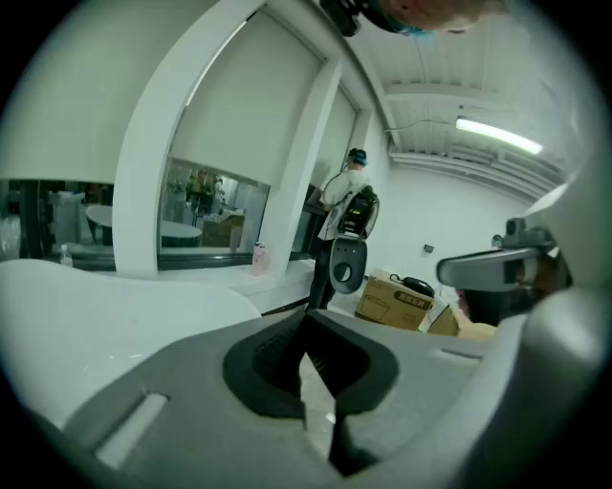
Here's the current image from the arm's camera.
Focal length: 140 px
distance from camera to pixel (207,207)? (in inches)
Roughly 37.4 inches.
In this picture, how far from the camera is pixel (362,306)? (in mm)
Roughly 1552 millimetres.
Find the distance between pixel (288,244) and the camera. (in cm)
Roughly 110.8 centimetres.
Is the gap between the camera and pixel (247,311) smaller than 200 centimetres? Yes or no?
Yes.
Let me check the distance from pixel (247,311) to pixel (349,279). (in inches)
Roughly 33.0 inches.
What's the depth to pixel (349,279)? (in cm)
Roughly 115.7 centimetres.
